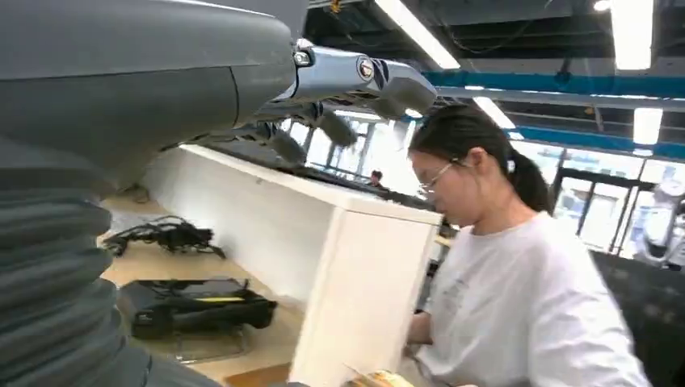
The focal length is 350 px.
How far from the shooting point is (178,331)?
0.436m

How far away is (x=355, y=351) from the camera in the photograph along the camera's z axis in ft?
1.320

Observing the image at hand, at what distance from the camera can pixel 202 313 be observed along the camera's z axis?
45.1cm

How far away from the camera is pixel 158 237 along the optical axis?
30.69 inches

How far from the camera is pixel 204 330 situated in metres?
0.462
